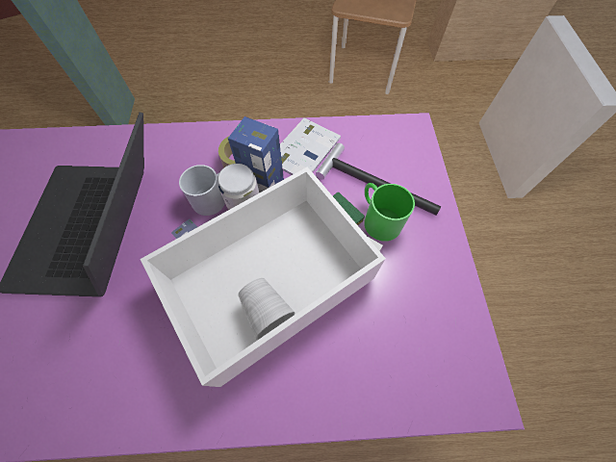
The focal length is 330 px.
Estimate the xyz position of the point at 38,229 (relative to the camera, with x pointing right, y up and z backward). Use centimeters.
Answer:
(-62.7, 0.3, -75.8)

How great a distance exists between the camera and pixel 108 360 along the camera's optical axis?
0.642m

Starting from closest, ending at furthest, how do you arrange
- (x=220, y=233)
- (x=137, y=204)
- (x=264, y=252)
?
(x=220, y=233) < (x=264, y=252) < (x=137, y=204)

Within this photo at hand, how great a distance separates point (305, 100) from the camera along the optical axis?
2.106 m

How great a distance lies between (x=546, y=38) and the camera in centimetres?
145.2

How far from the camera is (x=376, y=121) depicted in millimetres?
927

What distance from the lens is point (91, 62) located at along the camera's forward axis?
1.671m

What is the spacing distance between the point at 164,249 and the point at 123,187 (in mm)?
157

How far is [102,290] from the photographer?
0.673 meters

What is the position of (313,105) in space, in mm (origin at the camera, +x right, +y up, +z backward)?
(34, 806, -2087)

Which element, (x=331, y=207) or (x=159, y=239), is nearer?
(x=331, y=207)

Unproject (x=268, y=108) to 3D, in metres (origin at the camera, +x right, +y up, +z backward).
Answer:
(-0.255, 0.783, -2.075)

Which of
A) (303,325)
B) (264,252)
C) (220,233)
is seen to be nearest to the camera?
(303,325)

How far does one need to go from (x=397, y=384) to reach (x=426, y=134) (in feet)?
2.136

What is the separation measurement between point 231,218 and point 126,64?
225.1 centimetres

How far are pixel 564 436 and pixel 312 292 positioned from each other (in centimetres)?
133.9

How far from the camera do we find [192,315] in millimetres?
679

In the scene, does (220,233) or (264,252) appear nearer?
(220,233)

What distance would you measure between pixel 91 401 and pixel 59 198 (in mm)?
485

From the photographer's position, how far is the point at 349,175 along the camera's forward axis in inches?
33.17

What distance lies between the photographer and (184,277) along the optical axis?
715mm

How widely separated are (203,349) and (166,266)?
18.3 centimetres
